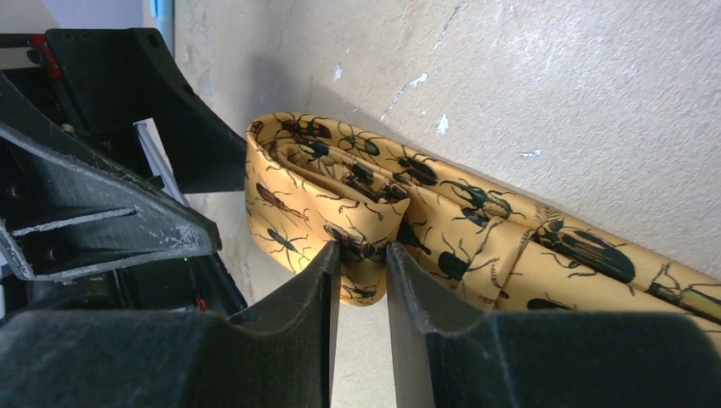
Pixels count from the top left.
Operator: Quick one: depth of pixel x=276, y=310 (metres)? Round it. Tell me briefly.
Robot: The distance between the lens and pixel x=276, y=310 is 0.08 m.
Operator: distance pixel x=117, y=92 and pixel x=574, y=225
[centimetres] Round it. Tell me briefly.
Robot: The distance separating pixel x=117, y=92 and pixel x=574, y=225 is roughly 23 cm.
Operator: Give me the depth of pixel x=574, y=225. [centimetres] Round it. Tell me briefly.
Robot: The camera sees pixel x=574, y=225 at a depth of 11 cm.
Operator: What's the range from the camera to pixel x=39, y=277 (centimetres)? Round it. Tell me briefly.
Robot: Pixel x=39, y=277 lies at roughly 16 cm from the camera.
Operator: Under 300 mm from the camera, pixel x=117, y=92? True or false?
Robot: True.
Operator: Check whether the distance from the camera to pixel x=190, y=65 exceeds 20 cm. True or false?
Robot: True.
